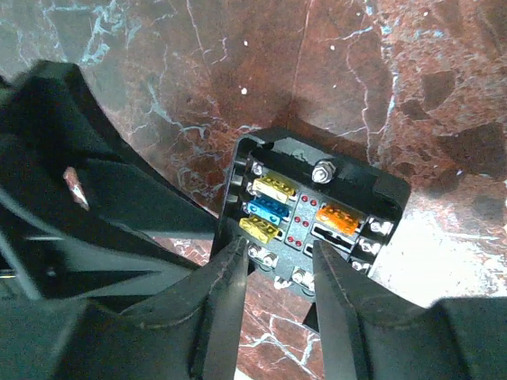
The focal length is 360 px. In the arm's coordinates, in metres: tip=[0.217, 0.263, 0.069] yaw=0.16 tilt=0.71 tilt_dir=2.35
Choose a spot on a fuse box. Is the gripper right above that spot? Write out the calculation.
Fuse box: pixel (296, 193)
Where the gripper would land: (300, 221)
Offset right in the picture ≈ -0.002 m
Offset up in the picture ≈ 0.014 m
Picture right, in the arm's axes = (cos(yaw), sin(yaw)) = (cos(0.16), sin(0.16)) = (0.987, 0.159)
Picture up, in the arm's axes = (-sin(yaw), cos(yaw)) = (-0.159, 0.987)
Move = offset right × picture right + offset up × picture up = -0.002 × (0.987, 0.159) + 0.014 × (-0.159, 0.987) = (-0.004, 0.013) m
Goal = tip + move = (0.217, 0.263) + (-0.004, 0.013) = (0.213, 0.276) m
Length of the move = √((-0.004)² + 0.013²) = 0.014 m
Lined up (within 0.02 m)? 0.014 < 0.02, so yes
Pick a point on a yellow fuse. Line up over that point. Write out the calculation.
Yellow fuse: pixel (258, 227)
Where the gripper would land: (300, 221)
Offset right in the picture ≈ -0.021 m
Offset up in the picture ≈ -0.006 m
Picture right, in the arm's axes = (cos(yaw), sin(yaw)) = (cos(0.16), sin(0.16)) = (0.987, 0.159)
Picture up, in the arm's axes = (-sin(yaw), cos(yaw)) = (-0.159, 0.987)
Move = offset right × picture right + offset up × picture up = -0.021 × (0.987, 0.159) + (-0.006) × (-0.159, 0.987) = (-0.020, -0.009) m
Goal = tip + move = (0.217, 0.263) + (-0.020, -0.009) = (0.197, 0.254) m
Length of the move = √((-0.020)² + (-0.009)²) = 0.022 m
Lined up already (within 0.02 m)? 0.022 ≥ 0.02, so no
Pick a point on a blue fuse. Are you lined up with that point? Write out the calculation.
Blue fuse: pixel (264, 207)
Where the gripper would land: (300, 221)
Offset right in the picture ≈ -0.018 m
Offset up in the picture ≈ 0.006 m
Picture right, in the arm's axes = (cos(yaw), sin(yaw)) = (cos(0.16), sin(0.16)) = (0.987, 0.159)
Picture up, in the arm's axes = (-sin(yaw), cos(yaw)) = (-0.159, 0.987)
Move = offset right × picture right + offset up × picture up = -0.018 × (0.987, 0.159) + 0.006 × (-0.159, 0.987) = (-0.019, 0.003) m
Goal = tip + move = (0.217, 0.263) + (-0.019, 0.003) = (0.198, 0.266) m
Length of the move = √((-0.019)² + 0.003²) = 0.019 m
Lined up (within 0.02 m)? 0.019 < 0.02, so yes
